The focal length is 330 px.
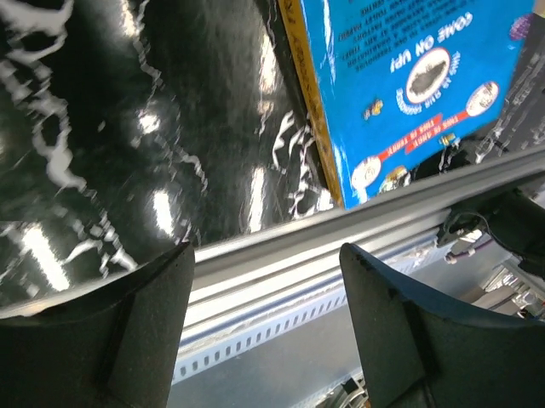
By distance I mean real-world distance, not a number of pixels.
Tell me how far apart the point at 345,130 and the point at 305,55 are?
1.88 inches

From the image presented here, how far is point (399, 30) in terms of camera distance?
0.484 ft

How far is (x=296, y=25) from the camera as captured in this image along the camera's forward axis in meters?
0.131

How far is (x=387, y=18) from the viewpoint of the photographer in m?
0.140

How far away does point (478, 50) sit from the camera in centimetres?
18.1

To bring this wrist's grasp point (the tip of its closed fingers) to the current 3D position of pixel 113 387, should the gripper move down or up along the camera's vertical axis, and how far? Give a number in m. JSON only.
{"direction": "down", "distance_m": 0.020}

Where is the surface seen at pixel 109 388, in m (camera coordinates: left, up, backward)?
(0.035, -0.039, -0.070)

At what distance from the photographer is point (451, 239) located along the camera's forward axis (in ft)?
1.356

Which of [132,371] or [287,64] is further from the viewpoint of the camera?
[287,64]

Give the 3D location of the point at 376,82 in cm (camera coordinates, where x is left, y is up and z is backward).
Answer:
(-5.0, 6.1, -16.2)

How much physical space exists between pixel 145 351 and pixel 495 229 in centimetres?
44.4

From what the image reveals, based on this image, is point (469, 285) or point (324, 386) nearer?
point (324, 386)

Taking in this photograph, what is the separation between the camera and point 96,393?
0.068 metres

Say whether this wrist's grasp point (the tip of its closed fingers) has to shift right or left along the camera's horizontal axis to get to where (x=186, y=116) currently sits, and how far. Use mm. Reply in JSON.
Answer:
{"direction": "left", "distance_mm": 37}

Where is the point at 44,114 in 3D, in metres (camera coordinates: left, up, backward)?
(0.084, 0.034, -0.120)

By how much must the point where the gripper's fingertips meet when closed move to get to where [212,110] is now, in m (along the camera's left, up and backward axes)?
(0.026, 0.064, -0.003)

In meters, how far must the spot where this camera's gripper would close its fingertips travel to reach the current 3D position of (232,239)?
0.074

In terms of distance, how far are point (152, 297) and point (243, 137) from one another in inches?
3.94

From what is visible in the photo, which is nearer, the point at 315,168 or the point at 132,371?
the point at 132,371

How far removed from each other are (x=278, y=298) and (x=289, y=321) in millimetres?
60

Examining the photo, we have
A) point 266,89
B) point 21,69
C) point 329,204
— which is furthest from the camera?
point 329,204

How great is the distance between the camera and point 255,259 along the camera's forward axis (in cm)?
25.4

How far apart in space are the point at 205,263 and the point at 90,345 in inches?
6.69

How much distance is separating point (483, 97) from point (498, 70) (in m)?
0.017

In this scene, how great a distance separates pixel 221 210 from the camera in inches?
7.75

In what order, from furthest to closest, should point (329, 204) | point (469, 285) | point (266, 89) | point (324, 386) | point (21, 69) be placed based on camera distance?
point (469, 285) → point (324, 386) → point (329, 204) → point (266, 89) → point (21, 69)

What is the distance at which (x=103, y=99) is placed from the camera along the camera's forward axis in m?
0.127
